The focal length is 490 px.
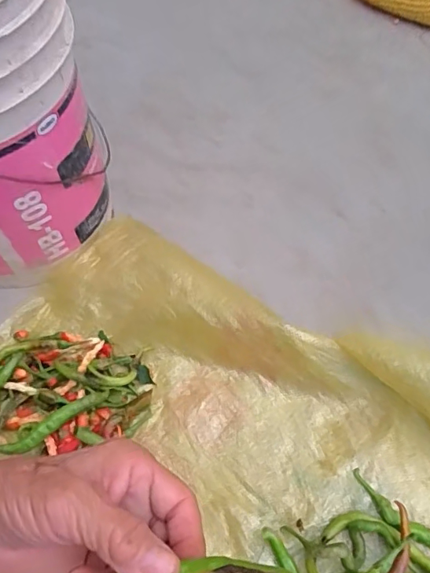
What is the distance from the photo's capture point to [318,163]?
767 mm

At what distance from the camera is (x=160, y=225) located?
77.0 cm

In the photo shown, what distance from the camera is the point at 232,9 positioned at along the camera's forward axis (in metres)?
1.02

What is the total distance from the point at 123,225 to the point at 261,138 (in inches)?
10.72

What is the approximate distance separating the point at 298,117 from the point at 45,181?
411 mm

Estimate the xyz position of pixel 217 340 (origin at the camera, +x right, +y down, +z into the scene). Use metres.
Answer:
(0.004, 0.068, 0.604)

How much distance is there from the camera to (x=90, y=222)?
70.1 centimetres

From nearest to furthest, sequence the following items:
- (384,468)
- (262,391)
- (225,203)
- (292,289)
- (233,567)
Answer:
(233,567) < (384,468) < (262,391) < (292,289) < (225,203)

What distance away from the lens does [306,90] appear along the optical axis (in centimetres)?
84.0

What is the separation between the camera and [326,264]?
70.0 centimetres

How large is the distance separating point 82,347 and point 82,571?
41.8 centimetres

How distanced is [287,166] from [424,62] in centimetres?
34.1

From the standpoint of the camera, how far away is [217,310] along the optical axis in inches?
23.39

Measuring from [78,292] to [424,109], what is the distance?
0.61m

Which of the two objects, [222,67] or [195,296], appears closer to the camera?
[195,296]

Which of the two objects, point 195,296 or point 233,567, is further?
point 195,296

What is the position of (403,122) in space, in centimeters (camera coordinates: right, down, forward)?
(29.9, -25.7, 78.7)

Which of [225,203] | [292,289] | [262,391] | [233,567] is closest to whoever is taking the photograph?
[233,567]

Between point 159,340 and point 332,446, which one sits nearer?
point 332,446

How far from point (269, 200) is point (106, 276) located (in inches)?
10.63

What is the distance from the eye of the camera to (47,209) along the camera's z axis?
629 millimetres

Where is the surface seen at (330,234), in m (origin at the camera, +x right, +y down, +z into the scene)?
(0.169, -0.074, 0.716)

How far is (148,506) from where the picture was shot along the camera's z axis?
25.8cm
